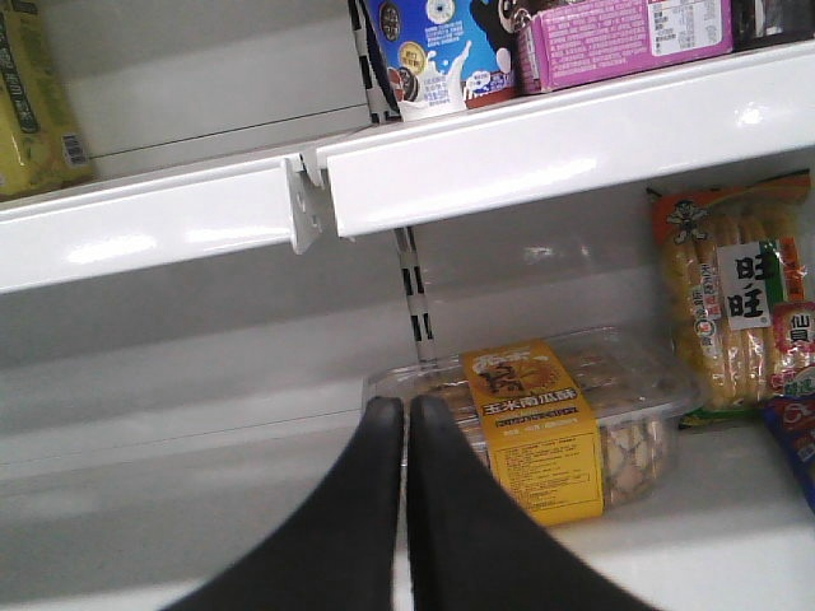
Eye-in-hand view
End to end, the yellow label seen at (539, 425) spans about 15.1cm.
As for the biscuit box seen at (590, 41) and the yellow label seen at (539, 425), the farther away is the yellow label.
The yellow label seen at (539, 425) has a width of 7.3cm.
